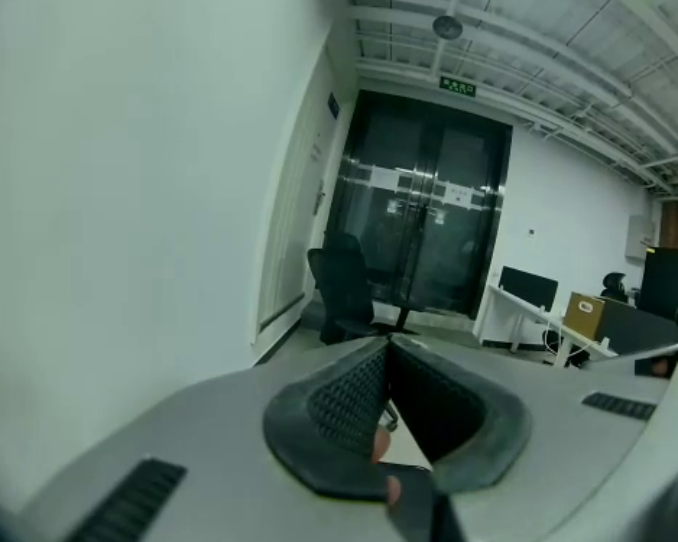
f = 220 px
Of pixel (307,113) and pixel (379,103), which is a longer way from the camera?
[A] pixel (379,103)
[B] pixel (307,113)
[A] pixel (379,103)
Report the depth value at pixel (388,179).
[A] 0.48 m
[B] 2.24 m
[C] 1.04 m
[B] 2.24 m
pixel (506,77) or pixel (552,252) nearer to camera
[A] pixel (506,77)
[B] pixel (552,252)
[A] pixel (506,77)
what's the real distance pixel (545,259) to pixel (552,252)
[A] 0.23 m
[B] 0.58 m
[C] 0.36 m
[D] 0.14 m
[D] 0.14 m
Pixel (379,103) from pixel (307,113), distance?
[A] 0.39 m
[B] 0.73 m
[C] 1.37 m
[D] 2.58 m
[C] 1.37 m
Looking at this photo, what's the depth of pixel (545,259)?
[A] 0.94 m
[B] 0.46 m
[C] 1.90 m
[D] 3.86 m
[C] 1.90 m
